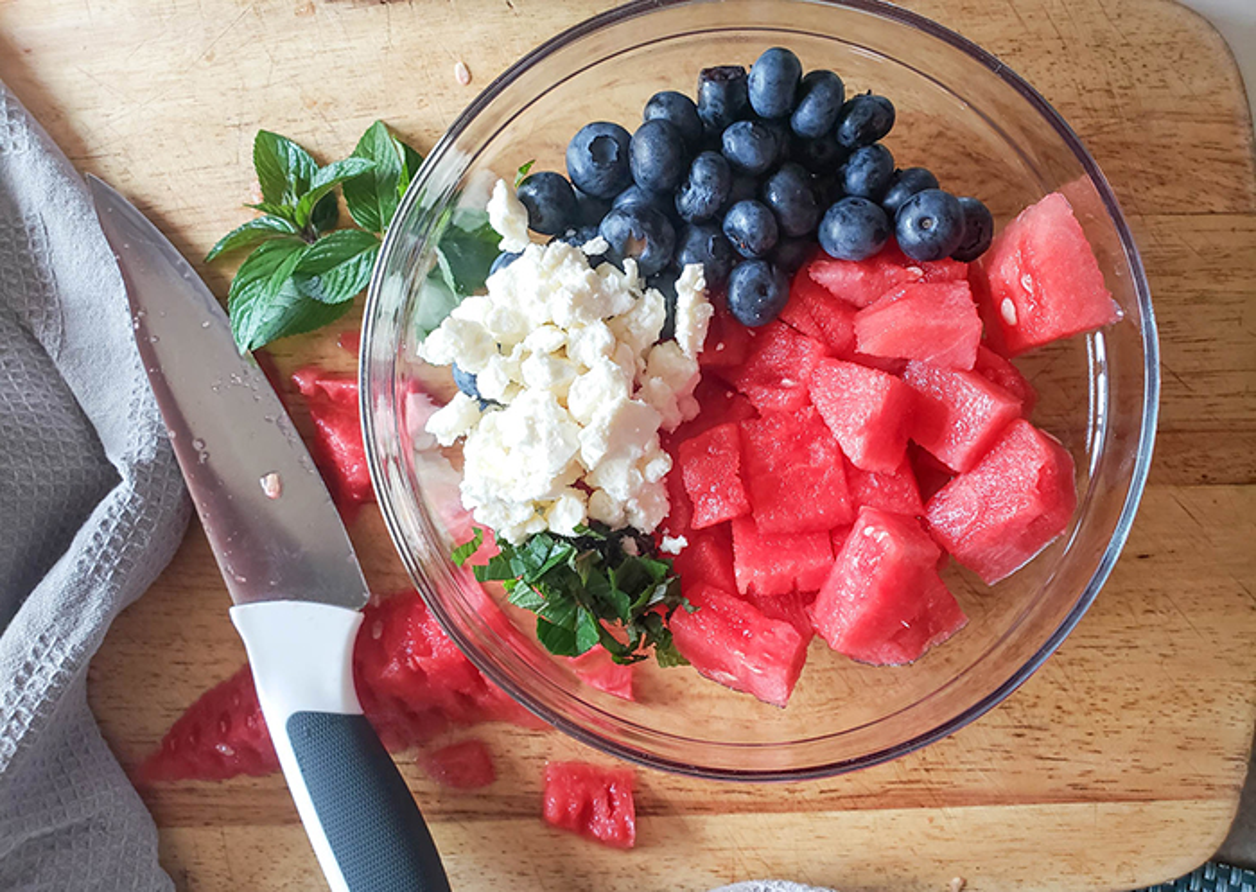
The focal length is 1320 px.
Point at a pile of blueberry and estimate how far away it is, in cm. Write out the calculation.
Pixel: (750, 187)
Edge pixels: (521, 183), (984, 205)
Size in pixels = sqrt((984 - 521)^2 + (205 - 183)^2) = 464 px
True size: about 11.7 cm
Depth = focal length * true size / size in pixels = 1320 * 11.7 / 464 = 33.3 cm
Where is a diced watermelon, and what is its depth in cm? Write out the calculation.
Pixel: (1007, 503)
Edge pixels: (955, 559), (1061, 446)
Size in pixels = sqrt((1061 - 955)^2 + (559 - 446)^2) = 155 px
True size: about 3.9 cm
Depth = focal length * true size / size in pixels = 1320 * 3.9 / 155 = 33.2 cm
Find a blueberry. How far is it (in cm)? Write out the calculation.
Pixel: (854, 228)
Edge pixels: (820, 239), (889, 219)
Size in pixels = sqrt((889 - 820)^2 + (239 - 219)^2) = 72 px
True size: about 1.8 cm
Depth = focal length * true size / size in pixels = 1320 * 1.8 / 72 = 33.0 cm
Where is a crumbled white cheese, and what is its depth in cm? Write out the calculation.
Pixel: (567, 386)
Edge pixels: (557, 530), (582, 246)
Size in pixels = sqrt((582 - 557)^2 + (530 - 246)^2) = 285 px
True size: about 7.1 cm
Depth = focal length * true size / size in pixels = 1320 * 7.1 / 285 = 32.9 cm
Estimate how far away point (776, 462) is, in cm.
33.5
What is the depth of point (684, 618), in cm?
34.1
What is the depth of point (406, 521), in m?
0.367
